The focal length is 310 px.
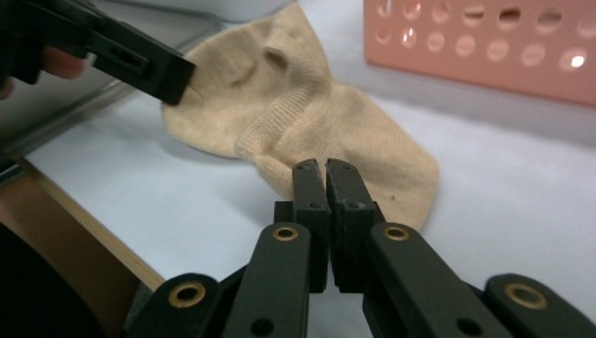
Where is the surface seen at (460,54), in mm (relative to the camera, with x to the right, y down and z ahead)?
(88, -62, 163)

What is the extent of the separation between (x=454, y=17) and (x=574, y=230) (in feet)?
0.360

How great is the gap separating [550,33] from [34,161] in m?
0.268

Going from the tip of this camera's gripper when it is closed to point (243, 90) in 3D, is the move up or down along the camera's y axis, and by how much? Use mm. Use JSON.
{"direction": "up", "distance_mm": 49}

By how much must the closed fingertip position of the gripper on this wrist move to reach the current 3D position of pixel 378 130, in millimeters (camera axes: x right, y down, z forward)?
(23, -24, 8)

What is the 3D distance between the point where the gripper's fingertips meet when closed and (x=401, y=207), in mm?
28

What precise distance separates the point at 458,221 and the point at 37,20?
0.563ft

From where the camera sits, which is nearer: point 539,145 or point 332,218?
point 332,218

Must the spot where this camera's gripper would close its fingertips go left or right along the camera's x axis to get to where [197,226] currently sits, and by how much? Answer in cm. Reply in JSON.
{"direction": "left", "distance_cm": 5.0}

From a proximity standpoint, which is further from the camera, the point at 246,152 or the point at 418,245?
the point at 246,152

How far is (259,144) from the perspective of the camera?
10.4 centimetres

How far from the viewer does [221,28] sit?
0.269 meters

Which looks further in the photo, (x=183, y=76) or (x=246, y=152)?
(x=183, y=76)

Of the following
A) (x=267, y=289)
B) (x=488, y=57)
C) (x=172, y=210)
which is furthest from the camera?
(x=488, y=57)

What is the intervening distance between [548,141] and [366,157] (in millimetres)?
95

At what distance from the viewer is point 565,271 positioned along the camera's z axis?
0.097 m

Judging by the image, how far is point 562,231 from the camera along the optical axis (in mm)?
106

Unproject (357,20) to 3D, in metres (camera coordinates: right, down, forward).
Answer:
(0.052, -0.126, 0.257)

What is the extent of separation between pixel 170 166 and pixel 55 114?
103mm

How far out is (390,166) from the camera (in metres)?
0.105

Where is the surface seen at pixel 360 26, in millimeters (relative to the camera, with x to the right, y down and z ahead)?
(53, -118, 249)

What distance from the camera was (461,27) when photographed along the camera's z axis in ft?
0.505

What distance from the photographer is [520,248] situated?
4.08 inches

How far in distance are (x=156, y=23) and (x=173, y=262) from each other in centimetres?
26.8

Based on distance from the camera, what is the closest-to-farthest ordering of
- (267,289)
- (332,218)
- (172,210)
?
(267,289) → (332,218) → (172,210)

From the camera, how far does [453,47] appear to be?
0.163m

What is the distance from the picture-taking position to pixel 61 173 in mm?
159
